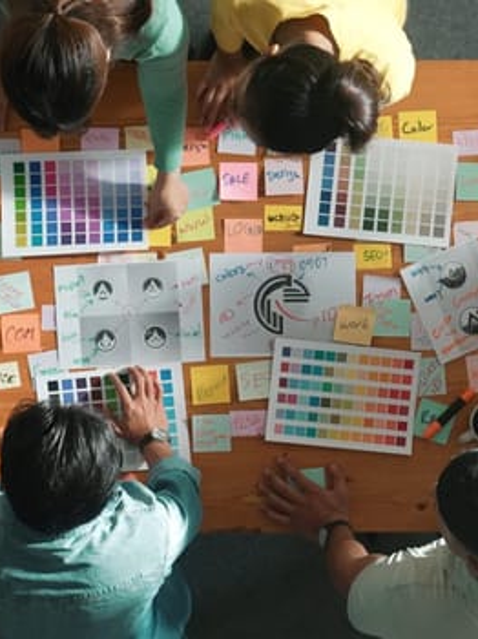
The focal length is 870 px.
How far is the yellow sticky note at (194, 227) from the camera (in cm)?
167.2
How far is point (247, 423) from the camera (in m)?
1.656
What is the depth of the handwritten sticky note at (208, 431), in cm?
165.2
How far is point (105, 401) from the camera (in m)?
1.657
